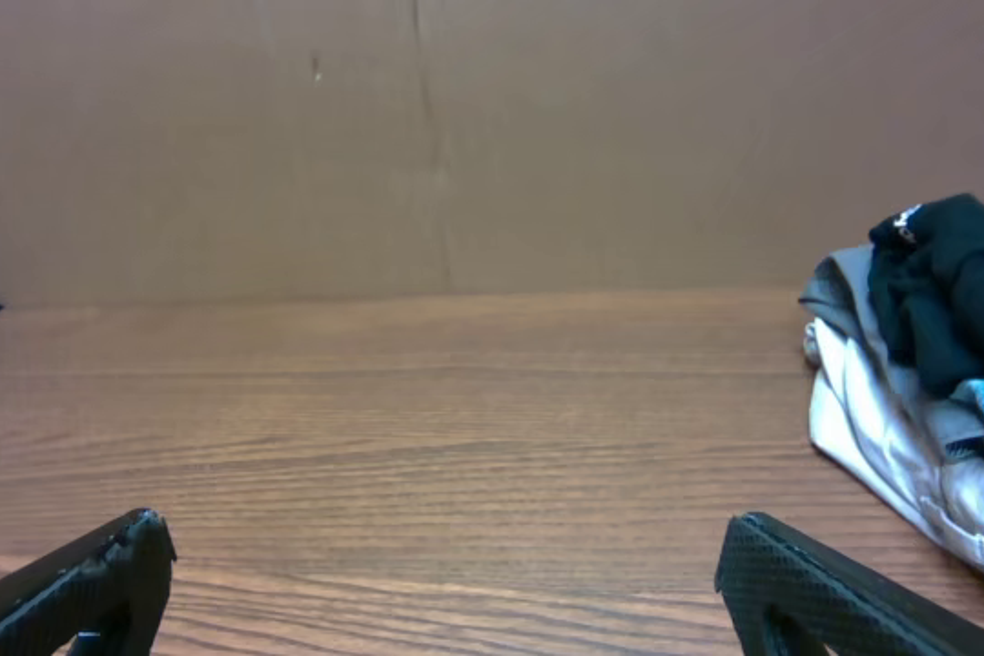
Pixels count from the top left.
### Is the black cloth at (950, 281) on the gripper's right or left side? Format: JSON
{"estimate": "right"}

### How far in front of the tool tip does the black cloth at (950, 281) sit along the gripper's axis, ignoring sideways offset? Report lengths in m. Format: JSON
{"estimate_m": 0.204}

